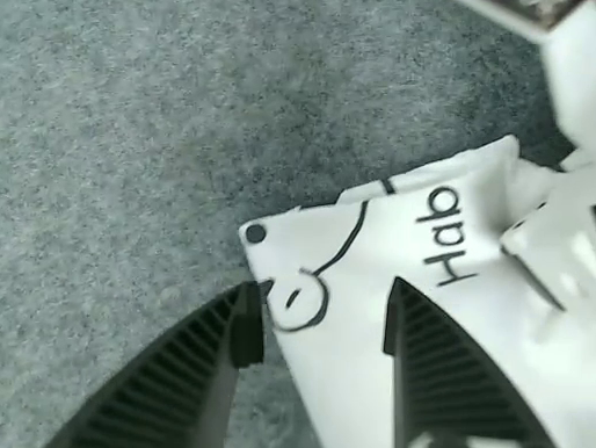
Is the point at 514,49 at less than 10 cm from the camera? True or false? false
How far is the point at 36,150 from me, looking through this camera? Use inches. approx. 9.9 in
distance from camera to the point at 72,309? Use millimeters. approx. 239 mm
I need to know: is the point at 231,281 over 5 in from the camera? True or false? true
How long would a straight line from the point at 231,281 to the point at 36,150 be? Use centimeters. approx. 11.5 cm
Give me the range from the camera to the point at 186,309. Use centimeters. approx. 23.8 cm
